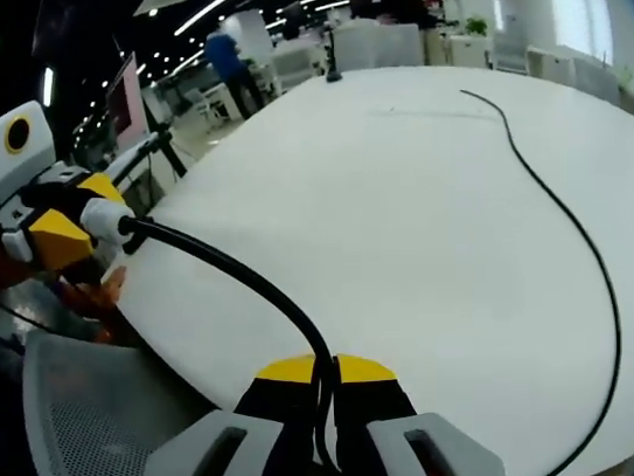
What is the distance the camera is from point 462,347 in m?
0.150

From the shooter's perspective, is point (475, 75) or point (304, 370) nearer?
point (304, 370)

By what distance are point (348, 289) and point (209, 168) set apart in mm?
494

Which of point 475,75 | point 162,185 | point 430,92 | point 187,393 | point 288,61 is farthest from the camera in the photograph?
point 288,61

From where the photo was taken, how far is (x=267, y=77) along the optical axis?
2.916 meters

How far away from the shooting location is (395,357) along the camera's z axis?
0.165 metres

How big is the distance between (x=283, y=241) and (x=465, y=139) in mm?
328

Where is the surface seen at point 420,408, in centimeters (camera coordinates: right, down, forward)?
(7.2, 11.9, 13.1)

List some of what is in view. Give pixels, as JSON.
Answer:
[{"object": "mesh chair", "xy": [85, 414]}, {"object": "cable", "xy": [238, 276]}, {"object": "gland", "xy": [109, 222]}]

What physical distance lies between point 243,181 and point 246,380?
1.135ft

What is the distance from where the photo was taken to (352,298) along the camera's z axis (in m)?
0.213

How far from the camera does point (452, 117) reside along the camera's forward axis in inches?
15.40

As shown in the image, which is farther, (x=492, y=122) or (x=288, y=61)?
(x=288, y=61)

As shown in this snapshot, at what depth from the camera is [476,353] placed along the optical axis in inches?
5.57

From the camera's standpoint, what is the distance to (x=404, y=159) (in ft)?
1.094

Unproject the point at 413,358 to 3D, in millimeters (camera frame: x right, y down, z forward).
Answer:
(73, 90, 159)

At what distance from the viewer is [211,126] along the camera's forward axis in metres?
3.900

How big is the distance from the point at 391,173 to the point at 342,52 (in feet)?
3.522
